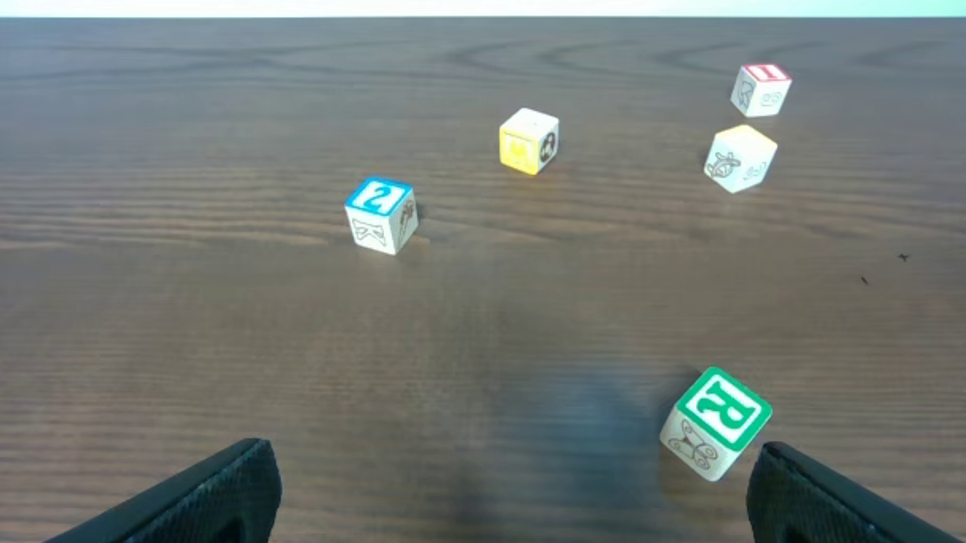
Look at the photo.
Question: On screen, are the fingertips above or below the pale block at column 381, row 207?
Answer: The fingertips appear below the pale block at column 381, row 207 in the picture.

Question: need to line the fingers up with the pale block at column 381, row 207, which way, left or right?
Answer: Confirmed: left.

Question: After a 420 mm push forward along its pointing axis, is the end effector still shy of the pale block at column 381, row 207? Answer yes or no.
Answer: no

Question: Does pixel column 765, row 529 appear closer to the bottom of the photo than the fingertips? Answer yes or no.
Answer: Yes.

